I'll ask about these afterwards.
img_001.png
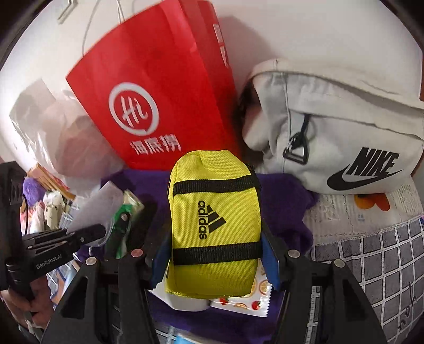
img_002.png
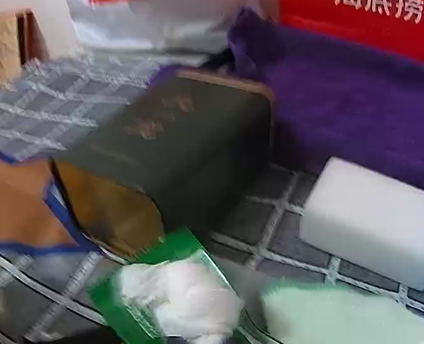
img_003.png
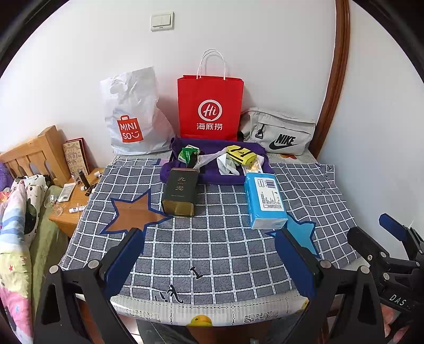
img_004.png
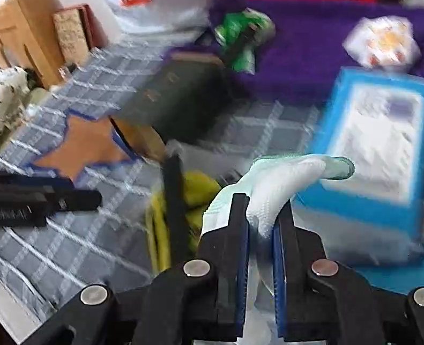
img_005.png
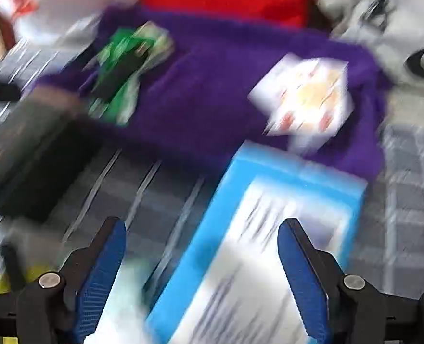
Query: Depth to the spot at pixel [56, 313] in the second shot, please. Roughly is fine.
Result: 0.18 m.
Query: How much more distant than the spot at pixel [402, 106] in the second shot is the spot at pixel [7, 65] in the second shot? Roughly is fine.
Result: 0.41 m.
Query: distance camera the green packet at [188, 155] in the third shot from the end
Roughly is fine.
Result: 0.54 m.
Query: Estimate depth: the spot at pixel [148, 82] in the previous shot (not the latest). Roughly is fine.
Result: 0.36 m.
